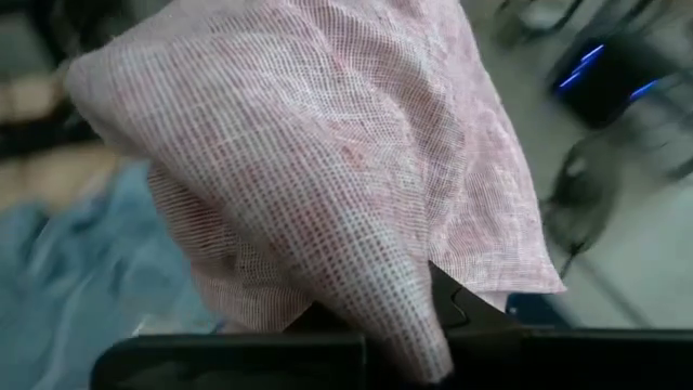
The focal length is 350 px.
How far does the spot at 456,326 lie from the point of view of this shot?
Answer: Depth: 59mm.
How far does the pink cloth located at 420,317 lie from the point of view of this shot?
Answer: Depth: 58mm.
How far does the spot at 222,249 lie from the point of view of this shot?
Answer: Depth: 84mm.
